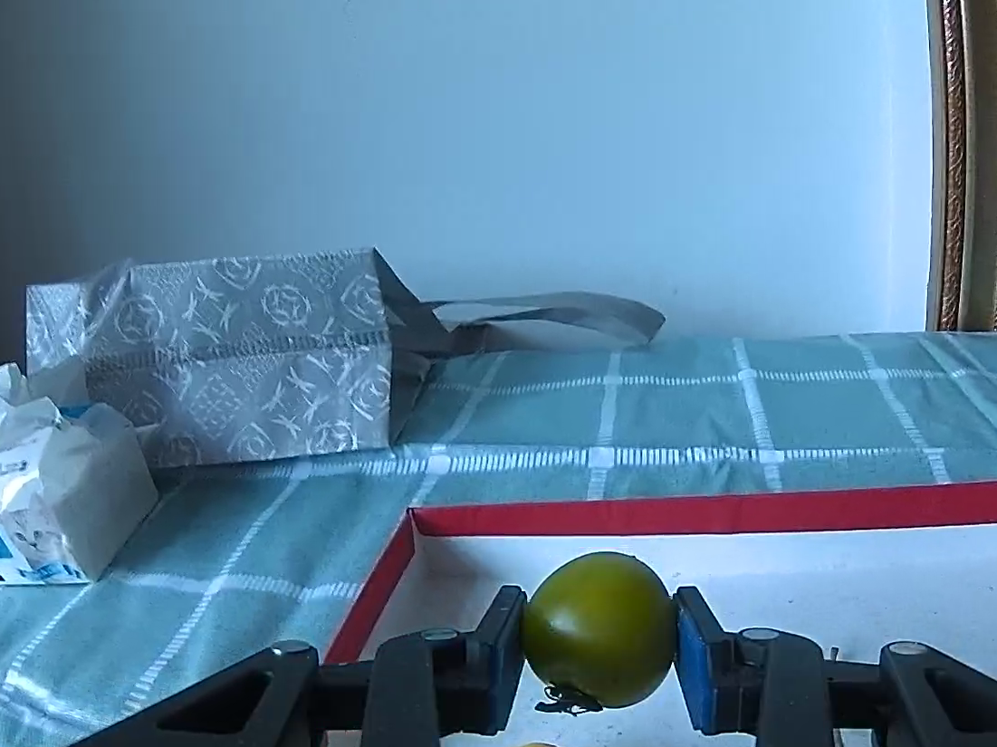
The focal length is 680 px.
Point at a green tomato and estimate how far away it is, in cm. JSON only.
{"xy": [598, 627], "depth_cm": 13.4}
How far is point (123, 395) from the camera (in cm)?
36.1
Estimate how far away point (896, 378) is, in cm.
42.7
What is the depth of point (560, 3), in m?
0.530
